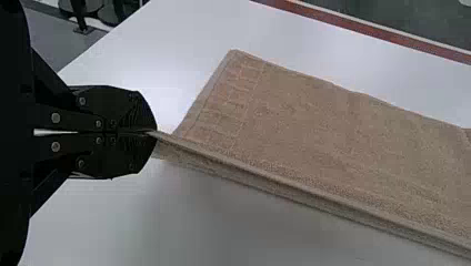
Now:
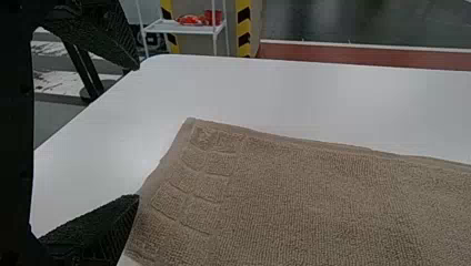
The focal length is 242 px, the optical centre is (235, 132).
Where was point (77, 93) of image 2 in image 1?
[56, 3]
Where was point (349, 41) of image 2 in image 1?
[338, 10]
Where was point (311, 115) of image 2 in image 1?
[294, 52]
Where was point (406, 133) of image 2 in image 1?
[347, 73]
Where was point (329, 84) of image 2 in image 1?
[309, 35]
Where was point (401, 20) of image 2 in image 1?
[390, 0]
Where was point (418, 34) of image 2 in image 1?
[399, 18]
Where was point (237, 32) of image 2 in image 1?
out of view
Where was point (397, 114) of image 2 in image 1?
[346, 62]
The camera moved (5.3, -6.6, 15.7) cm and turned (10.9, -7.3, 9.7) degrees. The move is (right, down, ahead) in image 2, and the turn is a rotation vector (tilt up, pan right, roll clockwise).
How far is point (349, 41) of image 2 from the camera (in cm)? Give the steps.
Match in image 1: (338, 10)
Lens distortion: small
With the camera's turn undone = (338, 10) rotated by (-10.9, 7.3, -9.7) degrees = (348, 41)
Parallax in x = 348 − 349 = -1 px, too small to triangulate
Estimated depth ≈ 284.2 cm
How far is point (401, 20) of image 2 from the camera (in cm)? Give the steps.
Match in image 1: (390, 0)
Lens distortion: small
With the camera's turn undone = (390, 0) rotated by (-10.9, 7.3, -9.7) degrees = (398, 21)
Parallax in x = 398 − 401 = -3 px, too small to triangulate
Estimated depth ≈ 339.3 cm
